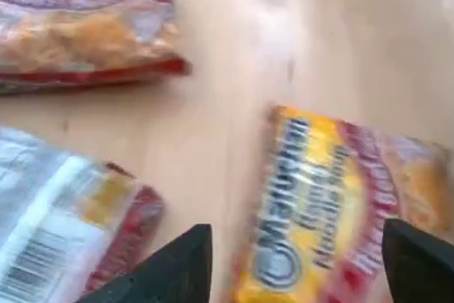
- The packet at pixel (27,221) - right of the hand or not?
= no
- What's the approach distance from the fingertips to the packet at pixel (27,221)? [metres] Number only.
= 0.047
